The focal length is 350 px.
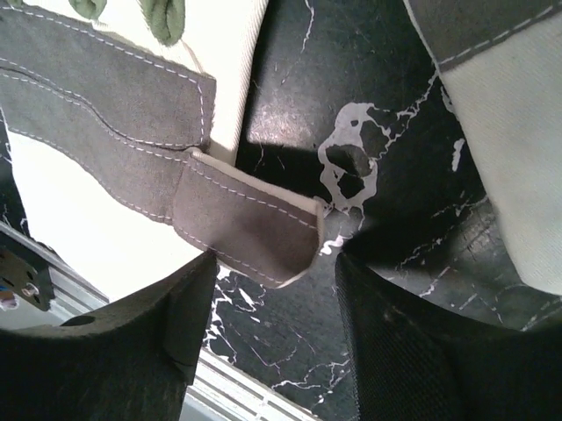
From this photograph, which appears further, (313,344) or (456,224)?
(313,344)

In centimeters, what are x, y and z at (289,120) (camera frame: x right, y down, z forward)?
(0.3, -3.4, 12.7)

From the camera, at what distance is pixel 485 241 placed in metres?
0.120

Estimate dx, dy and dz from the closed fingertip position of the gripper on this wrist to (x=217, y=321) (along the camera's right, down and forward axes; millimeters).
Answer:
(-38, 49, 70)

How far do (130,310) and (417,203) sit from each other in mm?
98

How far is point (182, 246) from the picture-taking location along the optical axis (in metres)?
0.171

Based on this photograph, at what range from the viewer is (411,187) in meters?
0.121

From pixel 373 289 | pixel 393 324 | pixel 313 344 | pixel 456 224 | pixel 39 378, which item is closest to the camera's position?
pixel 39 378

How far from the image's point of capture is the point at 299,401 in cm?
22.9

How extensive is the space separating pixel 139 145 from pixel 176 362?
0.312ft

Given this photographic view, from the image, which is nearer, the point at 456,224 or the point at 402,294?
the point at 402,294

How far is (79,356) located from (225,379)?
0.765ft

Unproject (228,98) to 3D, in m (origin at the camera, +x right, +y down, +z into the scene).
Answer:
(-0.019, -0.041, 0.122)

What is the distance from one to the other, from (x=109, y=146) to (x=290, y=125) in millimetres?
88

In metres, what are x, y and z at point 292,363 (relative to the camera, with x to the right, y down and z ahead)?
(0.007, 0.091, 0.209)

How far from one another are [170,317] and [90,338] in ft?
0.112

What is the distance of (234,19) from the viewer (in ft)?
0.343

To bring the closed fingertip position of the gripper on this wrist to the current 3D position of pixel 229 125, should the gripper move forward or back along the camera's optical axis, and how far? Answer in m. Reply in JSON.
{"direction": "back", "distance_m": 0.020}

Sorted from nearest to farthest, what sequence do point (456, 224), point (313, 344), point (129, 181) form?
point (456, 224)
point (129, 181)
point (313, 344)

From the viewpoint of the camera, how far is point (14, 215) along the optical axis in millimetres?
259

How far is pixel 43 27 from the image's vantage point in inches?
5.26

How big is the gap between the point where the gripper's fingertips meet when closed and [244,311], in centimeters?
6.7

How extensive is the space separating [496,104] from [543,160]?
0.020 metres

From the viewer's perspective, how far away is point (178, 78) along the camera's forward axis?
0.407 ft

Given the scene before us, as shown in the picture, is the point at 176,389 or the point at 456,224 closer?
the point at 176,389

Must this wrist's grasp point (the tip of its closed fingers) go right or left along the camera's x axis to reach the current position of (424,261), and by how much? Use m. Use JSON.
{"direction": "right", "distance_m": 0.058}

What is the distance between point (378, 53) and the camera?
104 mm
